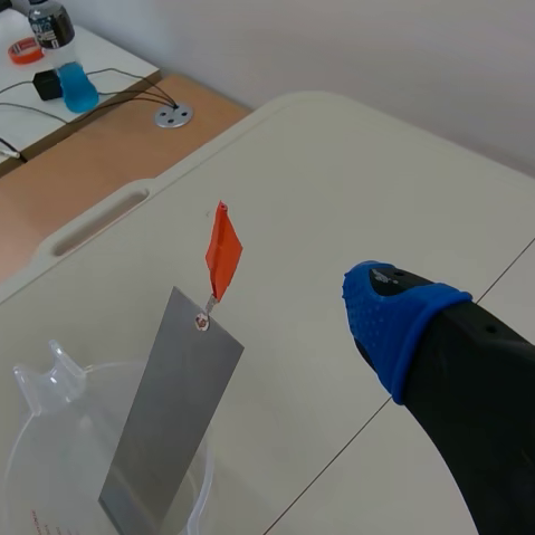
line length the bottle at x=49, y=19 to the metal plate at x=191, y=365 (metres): 0.762
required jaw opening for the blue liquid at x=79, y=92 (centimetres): 6.0
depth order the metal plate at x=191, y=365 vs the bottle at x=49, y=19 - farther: bottle
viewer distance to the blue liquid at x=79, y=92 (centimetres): 86.2
